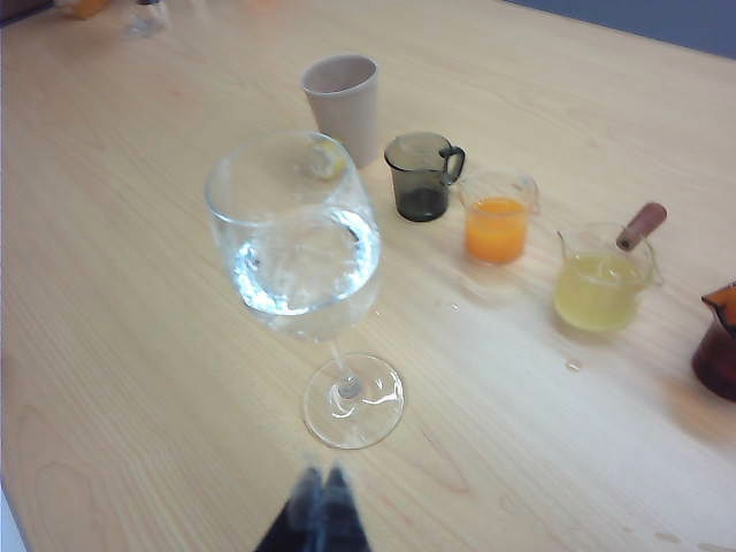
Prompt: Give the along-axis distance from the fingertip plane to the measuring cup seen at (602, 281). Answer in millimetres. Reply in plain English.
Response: Along where the gripper points, the separation between its tips and the measuring cup seen at (602, 281) is 249 mm.

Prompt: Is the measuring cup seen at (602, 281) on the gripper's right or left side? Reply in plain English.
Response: With respect to the fingers, the measuring cup seen at (602, 281) is located on the right.

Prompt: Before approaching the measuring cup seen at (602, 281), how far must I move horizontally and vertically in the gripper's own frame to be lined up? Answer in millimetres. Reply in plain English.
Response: The alignment correction needed for the measuring cup seen at (602, 281) in the gripper frame is 161 mm to the right and 112 mm down.

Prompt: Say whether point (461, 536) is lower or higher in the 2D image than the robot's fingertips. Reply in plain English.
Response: In the 2D image, point (461, 536) appears lower than the robot's fingertips.

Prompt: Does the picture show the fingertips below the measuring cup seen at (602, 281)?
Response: Yes.

